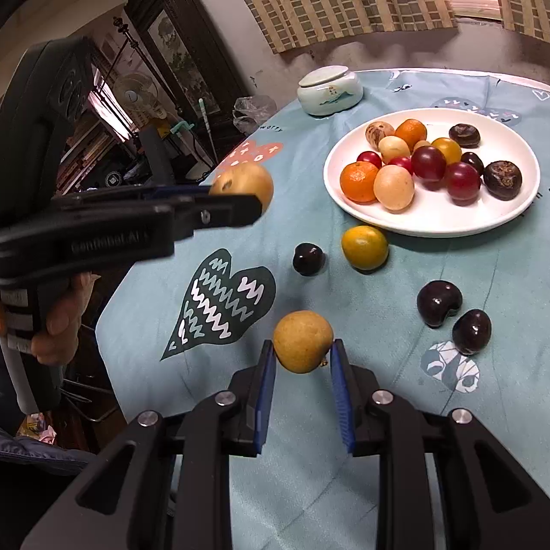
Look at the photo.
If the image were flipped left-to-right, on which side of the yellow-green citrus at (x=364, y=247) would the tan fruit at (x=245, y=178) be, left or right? Right.
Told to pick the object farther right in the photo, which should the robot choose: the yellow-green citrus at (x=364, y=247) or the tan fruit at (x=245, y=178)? The yellow-green citrus.
